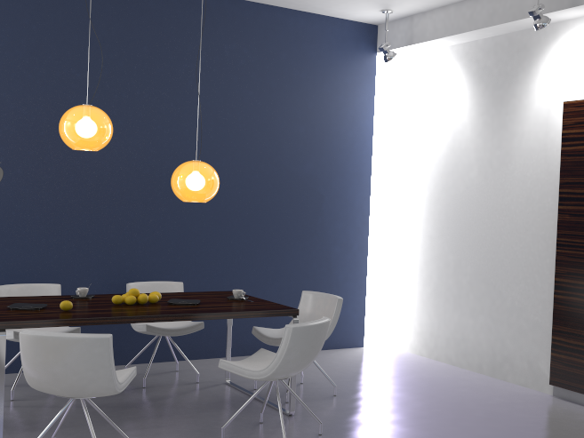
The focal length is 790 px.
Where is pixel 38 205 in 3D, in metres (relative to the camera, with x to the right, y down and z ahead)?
(-2.16, -0.11, 6.83)

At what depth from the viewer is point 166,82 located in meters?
7.35

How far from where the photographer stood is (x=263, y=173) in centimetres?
788

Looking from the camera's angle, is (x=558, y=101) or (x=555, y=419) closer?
(x=555, y=419)

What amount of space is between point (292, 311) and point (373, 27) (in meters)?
3.99

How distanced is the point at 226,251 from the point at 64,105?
2032 millimetres

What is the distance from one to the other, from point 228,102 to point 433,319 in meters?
3.01

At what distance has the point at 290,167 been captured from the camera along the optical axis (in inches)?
316

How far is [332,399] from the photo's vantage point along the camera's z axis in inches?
247

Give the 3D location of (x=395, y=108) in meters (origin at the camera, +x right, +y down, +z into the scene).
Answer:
(1.14, -1.22, 8.69)

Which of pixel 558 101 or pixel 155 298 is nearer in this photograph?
pixel 155 298

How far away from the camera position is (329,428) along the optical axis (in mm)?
5460

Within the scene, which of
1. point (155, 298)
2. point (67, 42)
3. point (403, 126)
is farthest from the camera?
point (403, 126)

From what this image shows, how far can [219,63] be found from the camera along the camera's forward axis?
24.9ft

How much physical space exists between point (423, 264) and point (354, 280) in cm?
78

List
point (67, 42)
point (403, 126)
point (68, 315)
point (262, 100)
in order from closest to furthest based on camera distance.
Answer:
point (68, 315)
point (67, 42)
point (262, 100)
point (403, 126)

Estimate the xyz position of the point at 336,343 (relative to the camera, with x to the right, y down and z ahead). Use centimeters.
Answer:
(48, 133, 840)

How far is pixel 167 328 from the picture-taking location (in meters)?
6.49

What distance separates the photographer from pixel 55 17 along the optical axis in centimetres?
683

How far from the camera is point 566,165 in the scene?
6.50 meters

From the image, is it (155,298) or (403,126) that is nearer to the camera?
(155,298)

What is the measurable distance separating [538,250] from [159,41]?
154 inches

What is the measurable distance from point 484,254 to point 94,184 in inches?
143
